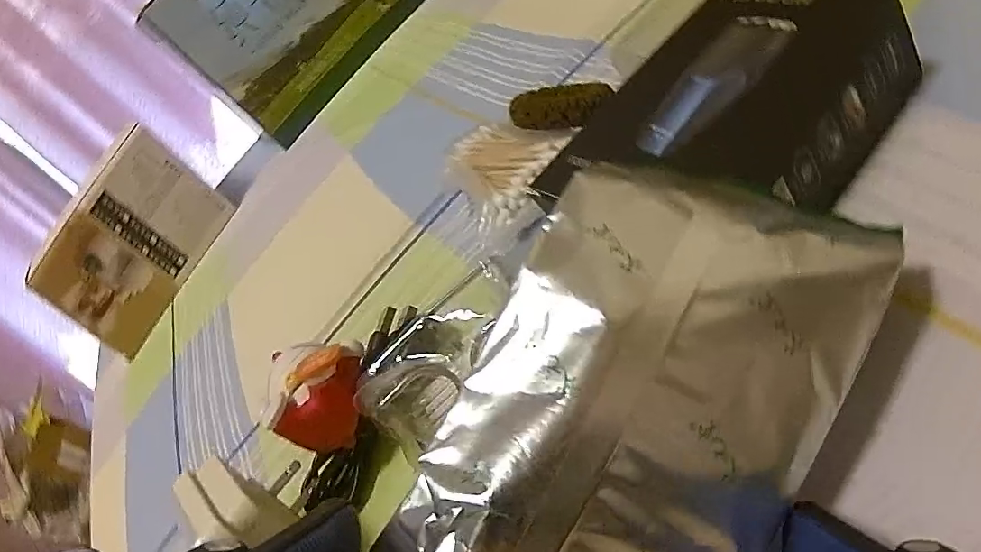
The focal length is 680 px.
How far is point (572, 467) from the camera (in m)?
0.13
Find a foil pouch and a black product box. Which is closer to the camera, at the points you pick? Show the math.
Foil pouch: at (664, 371), depth ≈ 13.2 cm
Black product box: at (779, 86), depth ≈ 18.6 cm
Compare the depths: 13.2 < 18.6
Answer: foil pouch
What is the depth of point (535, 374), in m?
0.14
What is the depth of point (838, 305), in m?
0.14
